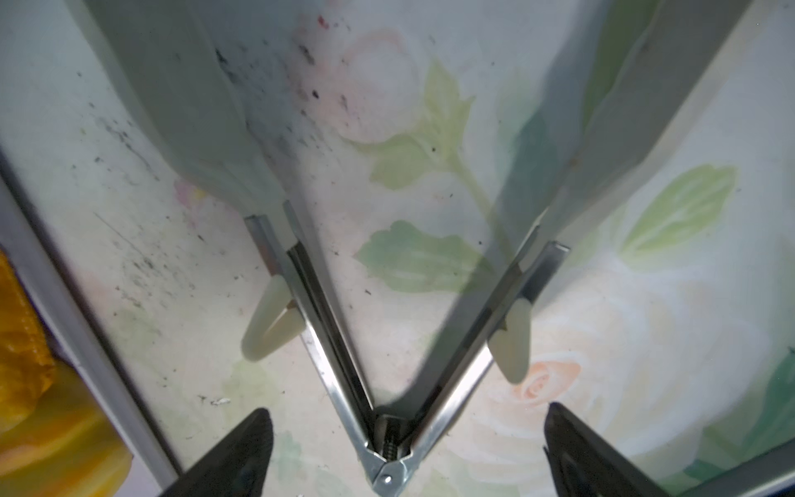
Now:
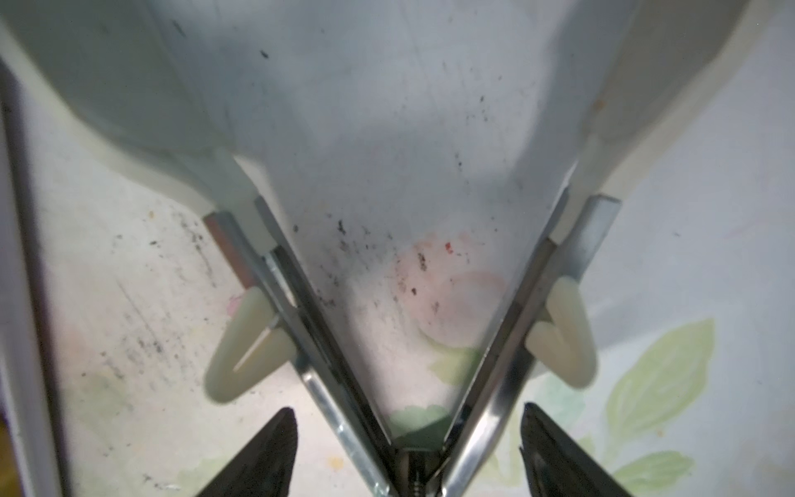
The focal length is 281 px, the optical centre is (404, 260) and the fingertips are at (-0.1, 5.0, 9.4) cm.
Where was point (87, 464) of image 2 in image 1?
[157, 400]
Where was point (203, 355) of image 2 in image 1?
[183, 256]
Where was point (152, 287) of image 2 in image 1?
[117, 204]
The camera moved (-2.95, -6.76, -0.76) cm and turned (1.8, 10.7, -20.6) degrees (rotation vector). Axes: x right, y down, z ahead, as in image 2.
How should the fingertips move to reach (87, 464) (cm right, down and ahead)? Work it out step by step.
Same point in image 1: (157, 400)
Lens distortion: small
Without the rotation = (157, 400) rotated by (-1.8, -10.7, 20.6) degrees = (-8, 314)
Disparity in y = 314 - 464 = -150 px
Pixels from centre = 314 - 260 = 54 px
Depth = (focal length * move down - pixels from centre * move ahead) / disparity = (281 * (-6.76) - 54 * (-0.76)) / (-150) = (-1899.56 - (-41.04)) / (-150) = -1858.52 / (-150) = 12.4 cm
Right of the camera ≈ -14.1 cm
Down from the camera ≈ 8.4 cm
From the fingertips = (right, down, depth) - fingertips = (-14.1, 8.4, 12.4) - (-0.1, 5.0, 9.4) = (-14.0, 3.4, 3.0) cm
Would closing now pinch that exact spot? no
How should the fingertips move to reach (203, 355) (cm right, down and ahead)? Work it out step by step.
Same point in image 1: (183, 256)
Lens distortion: small
Without the rotation = (183, 256) rotated by (-1.8, -10.7, 20.6) degrees = (103, 162)
Disparity in y = 162 - 355 = -193 px
Pixels from centre = 162 - 260 = -98 px
Depth = (focal length * move down - pixels from centre * move ahead) / disparity = (281 * (-6.76) - (-98) * (-0.76)) / (-193) = (-1899.56 - 74.48) / (-193) = -1974.04 / (-193) = 10.2 cm
Right of the camera ≈ -7.3 cm
Down from the camera ≈ 3.2 cm
From the fingertips = (right, down, depth) - fingertips = (-7.3, 3.2, 10.2) - (-0.1, 5.0, 9.4) = (-7.2, -1.8, 0.8) cm
Would closing now pinch that exact spot? no
